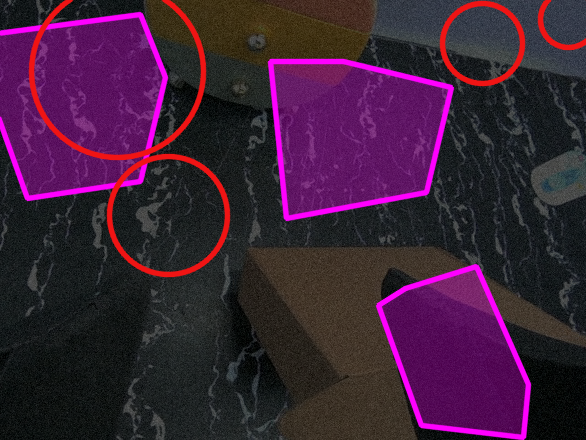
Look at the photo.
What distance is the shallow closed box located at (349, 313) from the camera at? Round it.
33 cm
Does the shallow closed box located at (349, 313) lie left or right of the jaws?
right
